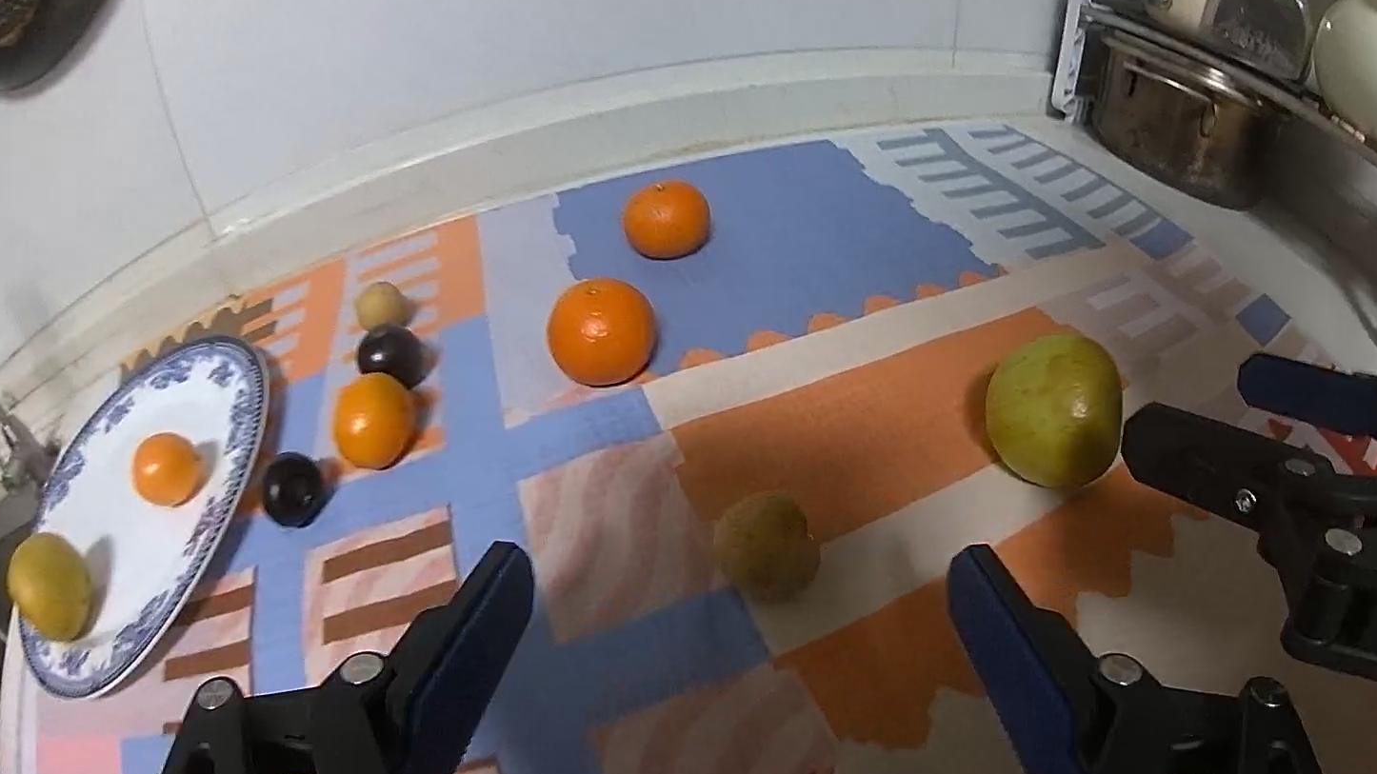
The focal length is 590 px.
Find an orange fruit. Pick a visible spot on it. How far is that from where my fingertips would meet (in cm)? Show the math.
Where the fingertips would meet: pixel (739, 543), depth ~ 13.1 cm
Orange fruit: pixel (601, 331), depth ~ 19.9 cm
Ahead = object depth - fingertip depth = 19.9 - 13.1 = 6.8 cm
Right of the fingertips ~ -4.8 cm
Down from the fingertips ~ -5.6 cm
Straight-line distance = sqrt(ahead**2 + right**2 + down**2) = sqrt(6.8**2 + (-4.8)**2 + (-5.6)**2) = 10.0 cm
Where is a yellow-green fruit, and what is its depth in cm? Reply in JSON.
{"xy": [1056, 395], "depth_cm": 15.2}
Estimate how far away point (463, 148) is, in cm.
31.1
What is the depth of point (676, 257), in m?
0.277
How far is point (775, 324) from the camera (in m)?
0.240
